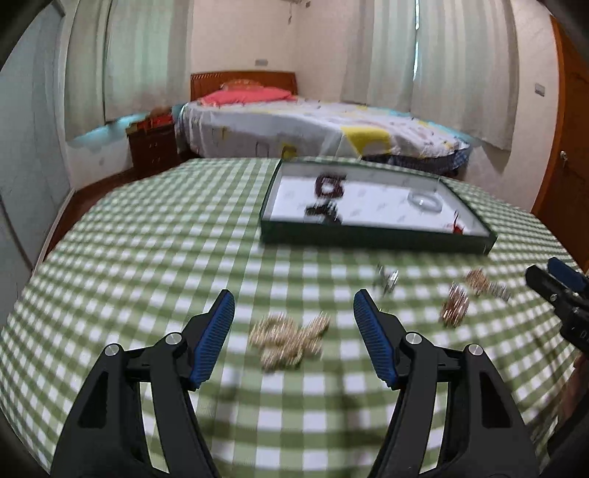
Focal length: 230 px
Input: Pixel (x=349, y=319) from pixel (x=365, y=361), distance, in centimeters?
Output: about 4.1 cm
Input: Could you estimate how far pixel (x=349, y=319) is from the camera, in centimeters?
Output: about 17.8 cm
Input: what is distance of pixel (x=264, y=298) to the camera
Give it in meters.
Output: about 0.194 m
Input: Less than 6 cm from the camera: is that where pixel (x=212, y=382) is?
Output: no
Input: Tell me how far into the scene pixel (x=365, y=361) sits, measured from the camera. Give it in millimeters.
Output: about 145 mm
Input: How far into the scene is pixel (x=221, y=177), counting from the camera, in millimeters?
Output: about 412 mm
